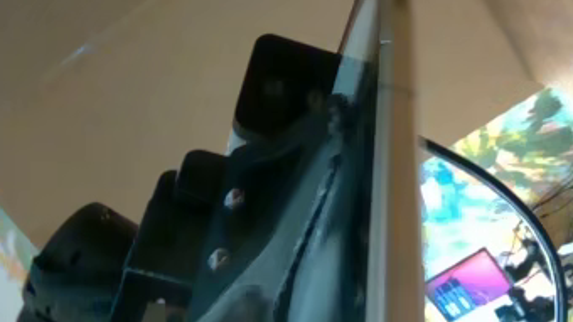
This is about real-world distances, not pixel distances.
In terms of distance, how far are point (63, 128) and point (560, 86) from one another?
26.94 inches

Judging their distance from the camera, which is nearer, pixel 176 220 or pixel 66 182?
pixel 176 220

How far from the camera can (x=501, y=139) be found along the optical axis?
2.219m

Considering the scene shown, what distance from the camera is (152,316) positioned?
0.184 meters

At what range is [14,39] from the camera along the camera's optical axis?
0.783 metres

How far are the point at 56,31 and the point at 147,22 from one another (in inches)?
5.14

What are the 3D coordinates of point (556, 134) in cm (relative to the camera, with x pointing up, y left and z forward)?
(11.0, -111.7, 218.0)

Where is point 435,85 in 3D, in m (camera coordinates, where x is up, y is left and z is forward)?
(0.108, -0.212, 0.758)

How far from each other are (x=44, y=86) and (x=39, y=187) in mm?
159

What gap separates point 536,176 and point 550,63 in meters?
1.807

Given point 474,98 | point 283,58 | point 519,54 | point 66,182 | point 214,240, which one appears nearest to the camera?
point 214,240

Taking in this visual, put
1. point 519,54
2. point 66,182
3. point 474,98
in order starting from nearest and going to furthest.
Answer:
point 519,54 < point 474,98 < point 66,182

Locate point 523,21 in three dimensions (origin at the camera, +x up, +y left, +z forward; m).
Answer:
(0.163, -0.277, 0.609)

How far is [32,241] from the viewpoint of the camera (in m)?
0.890

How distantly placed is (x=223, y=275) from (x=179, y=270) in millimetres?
45

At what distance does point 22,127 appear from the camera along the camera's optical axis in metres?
0.827

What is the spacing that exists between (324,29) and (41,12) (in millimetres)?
394

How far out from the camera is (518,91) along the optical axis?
756 millimetres

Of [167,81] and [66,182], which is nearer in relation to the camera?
[167,81]

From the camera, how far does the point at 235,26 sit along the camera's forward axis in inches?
29.52

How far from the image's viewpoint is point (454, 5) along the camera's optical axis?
0.721m

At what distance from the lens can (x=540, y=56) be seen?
0.636 meters

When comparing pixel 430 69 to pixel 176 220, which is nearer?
pixel 176 220
